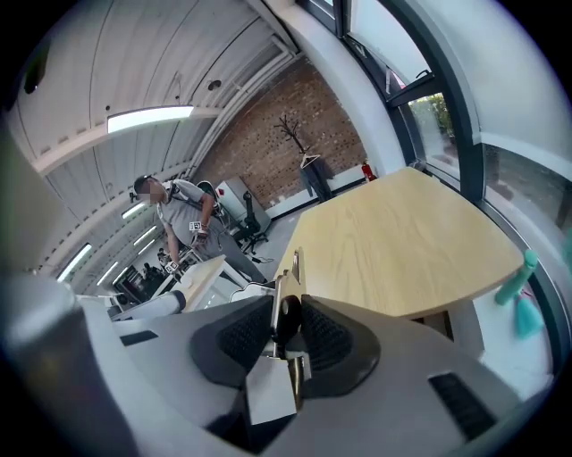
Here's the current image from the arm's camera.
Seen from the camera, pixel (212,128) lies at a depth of 2.15 m.
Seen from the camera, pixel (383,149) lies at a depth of 1.11 m.
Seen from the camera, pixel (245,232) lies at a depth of 2.62 m.
